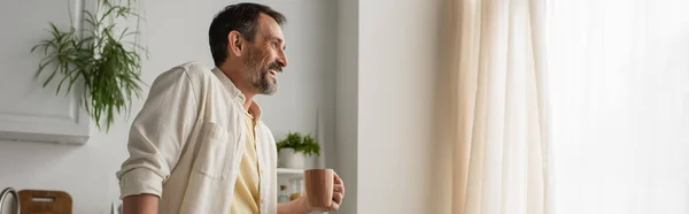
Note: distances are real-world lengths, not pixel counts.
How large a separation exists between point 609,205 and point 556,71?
21.6 inches

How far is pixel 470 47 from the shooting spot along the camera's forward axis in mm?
3648

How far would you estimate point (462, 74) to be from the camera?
11.9ft

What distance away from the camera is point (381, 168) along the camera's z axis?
3600mm

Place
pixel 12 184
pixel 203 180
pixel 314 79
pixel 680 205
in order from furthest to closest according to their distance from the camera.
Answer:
pixel 314 79
pixel 12 184
pixel 680 205
pixel 203 180

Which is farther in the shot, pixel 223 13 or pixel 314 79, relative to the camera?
pixel 314 79

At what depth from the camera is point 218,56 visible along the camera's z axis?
2.25 meters

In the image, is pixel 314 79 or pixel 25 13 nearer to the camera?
pixel 25 13

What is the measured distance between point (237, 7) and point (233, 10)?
0.05 feet

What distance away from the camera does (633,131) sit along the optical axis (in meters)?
2.92

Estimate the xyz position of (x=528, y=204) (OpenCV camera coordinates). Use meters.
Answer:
(0.65, 0.34, 3.20)

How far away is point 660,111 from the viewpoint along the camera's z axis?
283 centimetres

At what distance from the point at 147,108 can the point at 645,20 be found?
173 cm

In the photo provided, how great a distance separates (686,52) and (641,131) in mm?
289

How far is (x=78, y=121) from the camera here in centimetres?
310

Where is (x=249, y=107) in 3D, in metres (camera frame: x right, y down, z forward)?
(-0.23, 0.00, 2.25)

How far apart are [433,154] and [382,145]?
8.7 inches

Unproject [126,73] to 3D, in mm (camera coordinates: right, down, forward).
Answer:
(-800, -125, 3340)

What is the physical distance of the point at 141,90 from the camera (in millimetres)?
3477

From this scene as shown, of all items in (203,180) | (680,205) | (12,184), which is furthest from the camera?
(12,184)

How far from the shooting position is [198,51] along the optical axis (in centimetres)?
364

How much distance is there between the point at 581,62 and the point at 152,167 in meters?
1.81
